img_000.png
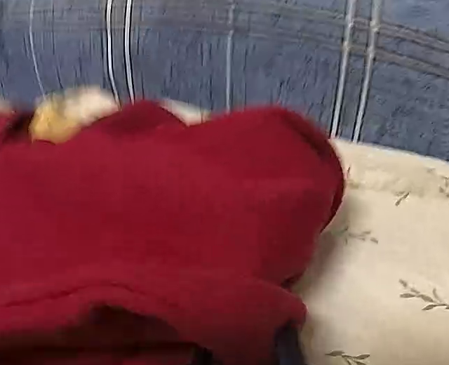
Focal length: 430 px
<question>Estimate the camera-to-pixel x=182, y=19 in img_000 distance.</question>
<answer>262 millimetres</answer>
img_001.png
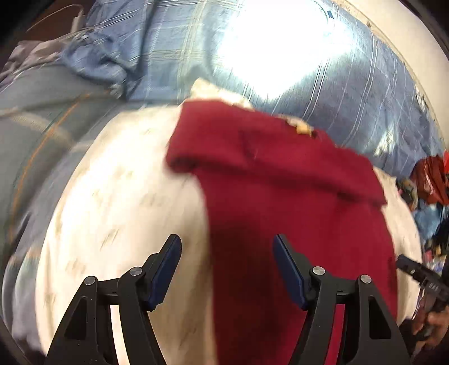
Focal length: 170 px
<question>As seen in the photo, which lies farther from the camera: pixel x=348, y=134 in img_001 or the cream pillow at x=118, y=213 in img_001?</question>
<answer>pixel x=348, y=134 in img_001</answer>
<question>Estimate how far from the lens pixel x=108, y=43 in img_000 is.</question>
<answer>279 millimetres</answer>
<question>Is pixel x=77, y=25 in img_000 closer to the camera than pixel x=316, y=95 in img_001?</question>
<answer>yes</answer>
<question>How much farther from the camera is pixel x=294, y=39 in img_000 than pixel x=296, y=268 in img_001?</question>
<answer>175 millimetres</answer>
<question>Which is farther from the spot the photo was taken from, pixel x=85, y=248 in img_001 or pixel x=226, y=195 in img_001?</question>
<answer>pixel x=226, y=195 in img_001</answer>
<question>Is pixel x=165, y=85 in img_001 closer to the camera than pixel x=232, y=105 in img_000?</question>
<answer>no</answer>
